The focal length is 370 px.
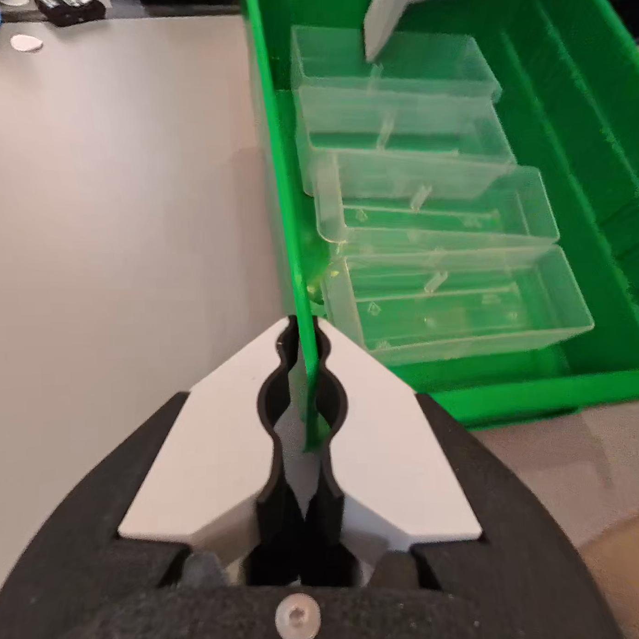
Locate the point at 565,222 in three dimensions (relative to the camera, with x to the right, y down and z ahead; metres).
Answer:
(0.155, -0.059, 0.251)

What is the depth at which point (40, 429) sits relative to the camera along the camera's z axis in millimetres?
183

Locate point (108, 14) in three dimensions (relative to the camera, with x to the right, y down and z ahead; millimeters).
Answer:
(-221, -311, 414)

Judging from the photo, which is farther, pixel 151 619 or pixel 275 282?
pixel 275 282

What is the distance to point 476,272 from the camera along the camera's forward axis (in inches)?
9.65

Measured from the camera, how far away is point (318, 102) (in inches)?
10.28

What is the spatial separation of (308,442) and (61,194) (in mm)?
263

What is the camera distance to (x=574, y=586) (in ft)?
0.179

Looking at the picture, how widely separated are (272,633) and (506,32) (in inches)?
15.19

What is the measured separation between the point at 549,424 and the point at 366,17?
0.296 m

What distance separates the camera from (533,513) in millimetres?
66

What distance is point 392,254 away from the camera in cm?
23.1

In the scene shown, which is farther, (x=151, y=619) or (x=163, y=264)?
(x=163, y=264)

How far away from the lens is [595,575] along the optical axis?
0.617ft

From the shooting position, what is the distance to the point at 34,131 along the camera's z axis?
0.302 m

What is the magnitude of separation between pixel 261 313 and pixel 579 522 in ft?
0.727

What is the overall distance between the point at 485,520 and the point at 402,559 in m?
0.018

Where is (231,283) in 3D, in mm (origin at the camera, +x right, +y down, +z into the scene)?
(-61, -23, 254)

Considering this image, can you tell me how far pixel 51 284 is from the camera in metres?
0.231

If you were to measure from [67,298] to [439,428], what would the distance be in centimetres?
23.7

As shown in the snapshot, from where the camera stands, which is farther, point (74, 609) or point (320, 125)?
point (320, 125)
